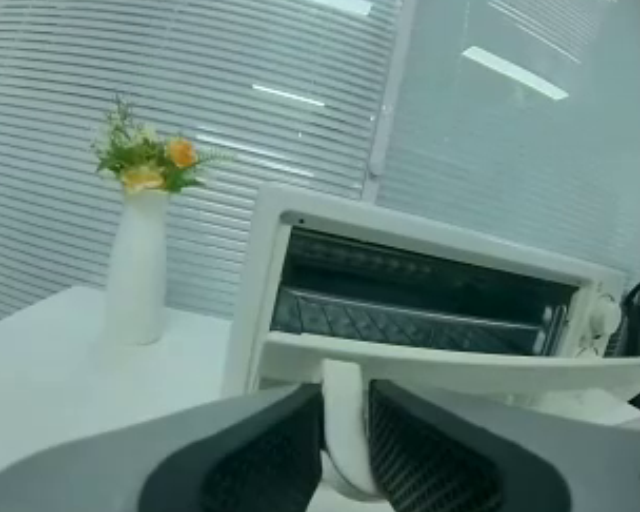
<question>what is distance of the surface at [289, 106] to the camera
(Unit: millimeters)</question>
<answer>Roughly 617 millimetres.</answer>
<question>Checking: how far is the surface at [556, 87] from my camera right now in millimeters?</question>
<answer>Roughly 679 millimetres.</answer>
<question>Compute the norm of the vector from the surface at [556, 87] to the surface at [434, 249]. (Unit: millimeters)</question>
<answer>Roughly 842 millimetres.</answer>
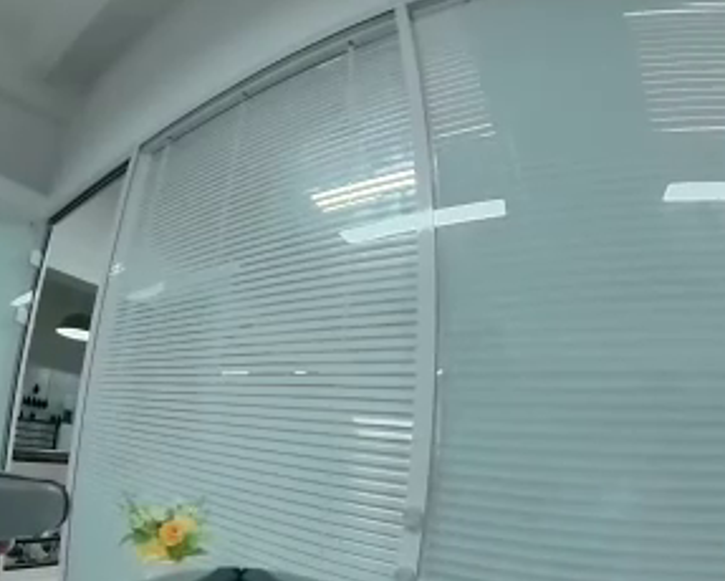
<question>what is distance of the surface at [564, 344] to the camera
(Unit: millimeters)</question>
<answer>Roughly 566 millimetres.</answer>
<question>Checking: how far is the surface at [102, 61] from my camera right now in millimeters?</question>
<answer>Roughly 1967 millimetres.</answer>
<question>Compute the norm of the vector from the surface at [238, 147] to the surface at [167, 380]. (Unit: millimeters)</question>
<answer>Roughly 707 millimetres.</answer>
